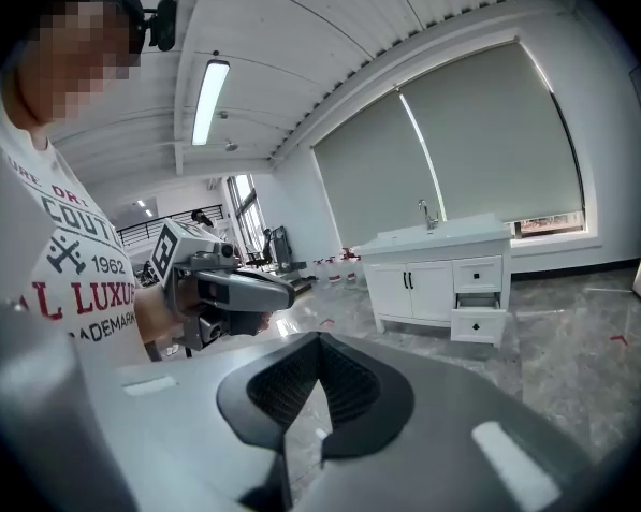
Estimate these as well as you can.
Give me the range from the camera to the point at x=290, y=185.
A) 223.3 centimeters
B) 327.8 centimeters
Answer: B)
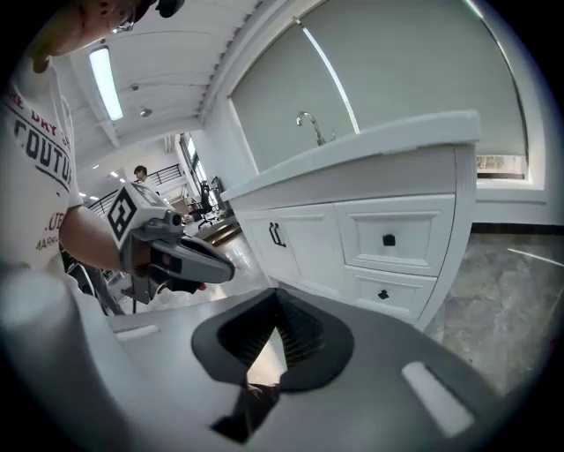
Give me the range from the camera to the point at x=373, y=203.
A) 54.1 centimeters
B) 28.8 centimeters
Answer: B)
